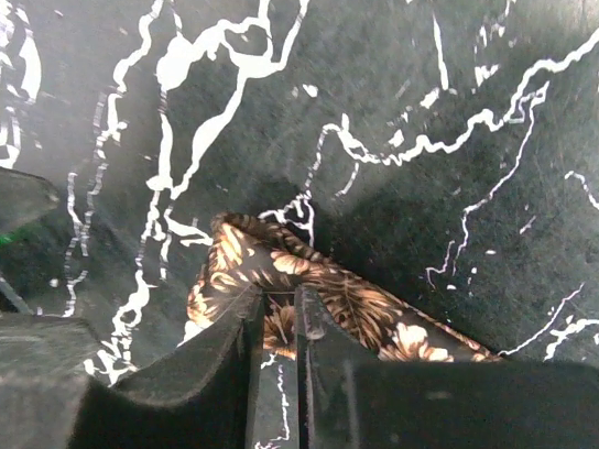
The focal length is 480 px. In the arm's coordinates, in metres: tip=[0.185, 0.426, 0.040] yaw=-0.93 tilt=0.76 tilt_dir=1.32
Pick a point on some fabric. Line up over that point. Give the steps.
Fabric: at (260, 256)
Spot straight below the gripper: (278, 294)
Offset right in the picture ≈ -0.007 m
Offset up in the picture ≈ 0.011 m
Picture right, in the arm's axes = (cos(yaw), sin(yaw)) = (cos(-0.93), sin(-0.93)) = (0.598, -0.802)
Picture up, in the arm's axes = (-sin(yaw), cos(yaw)) = (0.802, 0.598)
Move = offset right × picture right + offset up × picture up = -0.007 × (0.598, -0.802) + 0.011 × (0.802, 0.598) = (0.005, 0.012) m
Goal = tip + move = (0.185, 0.426) + (0.005, 0.012) = (0.190, 0.438) m
Length of the move = √(0.005² + 0.012²) = 0.013 m
Lined up to begin with (within 0.02 m)? 0.013 < 0.02, so yes
